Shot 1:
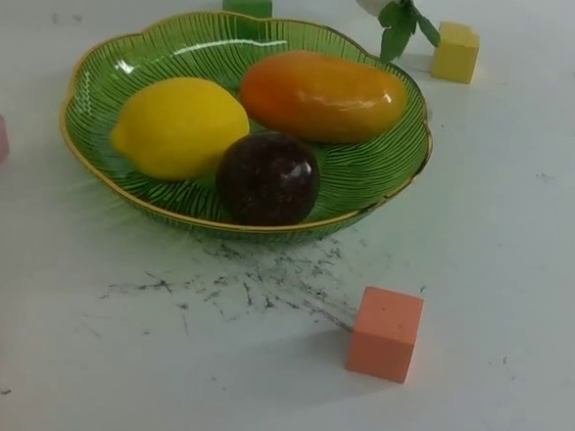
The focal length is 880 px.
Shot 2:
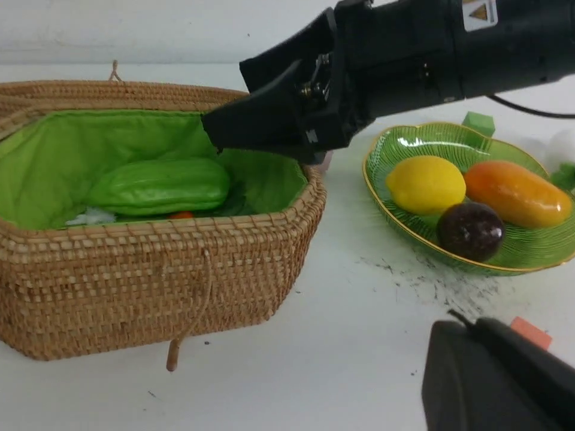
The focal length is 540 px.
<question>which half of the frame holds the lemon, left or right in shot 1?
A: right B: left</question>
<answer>B</answer>
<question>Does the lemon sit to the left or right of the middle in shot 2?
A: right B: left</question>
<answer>A</answer>
